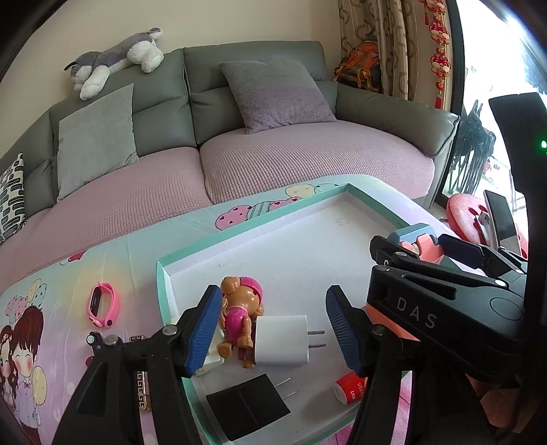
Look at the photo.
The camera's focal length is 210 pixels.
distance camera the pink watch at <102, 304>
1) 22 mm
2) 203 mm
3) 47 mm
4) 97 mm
2)
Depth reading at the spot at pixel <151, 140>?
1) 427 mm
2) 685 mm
2)
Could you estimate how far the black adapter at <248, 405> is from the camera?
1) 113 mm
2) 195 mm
1)
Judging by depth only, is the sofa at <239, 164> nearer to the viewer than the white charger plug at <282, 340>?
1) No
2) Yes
1)
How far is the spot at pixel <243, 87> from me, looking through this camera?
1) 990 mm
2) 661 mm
2)
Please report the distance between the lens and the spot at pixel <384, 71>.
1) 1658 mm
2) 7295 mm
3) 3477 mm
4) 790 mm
4)
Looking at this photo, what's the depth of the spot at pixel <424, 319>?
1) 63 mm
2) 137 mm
1)
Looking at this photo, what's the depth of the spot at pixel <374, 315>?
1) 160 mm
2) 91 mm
1)
